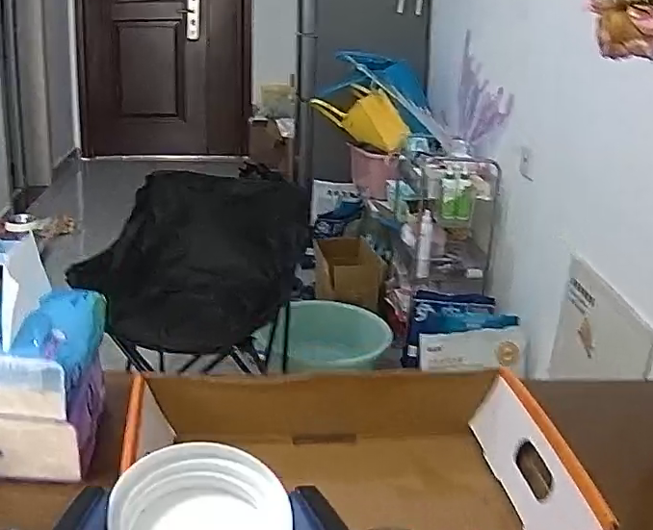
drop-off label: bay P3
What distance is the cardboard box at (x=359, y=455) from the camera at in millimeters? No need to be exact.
614 millimetres

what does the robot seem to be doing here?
it seems to be moving an item into or out of an open cardboard box.

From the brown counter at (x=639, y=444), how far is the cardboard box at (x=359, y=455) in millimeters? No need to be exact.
290 millimetres

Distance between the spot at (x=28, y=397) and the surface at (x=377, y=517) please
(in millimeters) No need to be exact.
286 millimetres

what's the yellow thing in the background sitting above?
the yellow thing is above a pink bucket, next to the metal rack.

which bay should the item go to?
it should go to bay P3.

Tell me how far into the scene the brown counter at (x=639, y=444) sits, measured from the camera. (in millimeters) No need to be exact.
657 millimetres

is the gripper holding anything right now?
yes, it looks like it has a round white object between its dark jaws.

